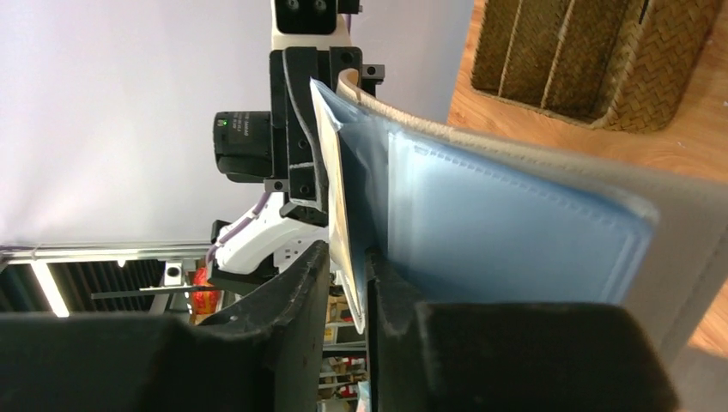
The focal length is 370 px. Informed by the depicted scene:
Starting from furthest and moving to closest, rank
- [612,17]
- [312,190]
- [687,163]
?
[612,17], [687,163], [312,190]

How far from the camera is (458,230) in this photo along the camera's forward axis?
104 millimetres

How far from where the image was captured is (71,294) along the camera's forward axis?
9.203 ft

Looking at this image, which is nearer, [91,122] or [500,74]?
[500,74]

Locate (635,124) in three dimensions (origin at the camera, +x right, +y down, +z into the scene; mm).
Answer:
(228, -66, 302)

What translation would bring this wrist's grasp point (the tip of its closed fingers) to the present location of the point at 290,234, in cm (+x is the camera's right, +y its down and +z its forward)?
(-8.1, 2.0, 30.9)

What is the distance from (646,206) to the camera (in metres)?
0.070

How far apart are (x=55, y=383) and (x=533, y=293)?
91 millimetres

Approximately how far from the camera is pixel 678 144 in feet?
0.987

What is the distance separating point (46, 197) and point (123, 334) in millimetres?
957

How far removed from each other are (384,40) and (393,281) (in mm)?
680

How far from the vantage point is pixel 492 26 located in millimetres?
486

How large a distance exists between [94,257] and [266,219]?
2.086 feet

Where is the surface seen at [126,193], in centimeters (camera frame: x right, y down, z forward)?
(-50.0, -2.2, 78.1)

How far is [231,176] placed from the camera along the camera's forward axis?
13.24 inches

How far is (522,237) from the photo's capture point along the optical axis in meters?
0.089

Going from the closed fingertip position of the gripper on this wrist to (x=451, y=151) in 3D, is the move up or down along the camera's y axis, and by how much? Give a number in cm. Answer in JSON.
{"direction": "up", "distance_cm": 3.2}

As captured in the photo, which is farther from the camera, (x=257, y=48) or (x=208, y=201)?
(x=208, y=201)

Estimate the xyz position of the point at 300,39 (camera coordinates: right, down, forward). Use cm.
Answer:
(-4.2, -11.4, 25.6)

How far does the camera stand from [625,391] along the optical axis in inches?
1.15

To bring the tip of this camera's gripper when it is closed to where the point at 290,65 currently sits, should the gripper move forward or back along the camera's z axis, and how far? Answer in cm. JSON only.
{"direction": "forward", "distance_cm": 8.1}

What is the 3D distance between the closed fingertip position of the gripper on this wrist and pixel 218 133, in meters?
0.212

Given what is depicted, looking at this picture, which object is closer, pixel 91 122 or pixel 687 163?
pixel 687 163

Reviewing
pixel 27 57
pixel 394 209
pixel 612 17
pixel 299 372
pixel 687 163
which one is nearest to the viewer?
pixel 299 372

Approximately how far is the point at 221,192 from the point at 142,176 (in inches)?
6.36

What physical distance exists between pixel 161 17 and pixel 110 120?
0.735 feet

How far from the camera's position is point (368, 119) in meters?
0.125
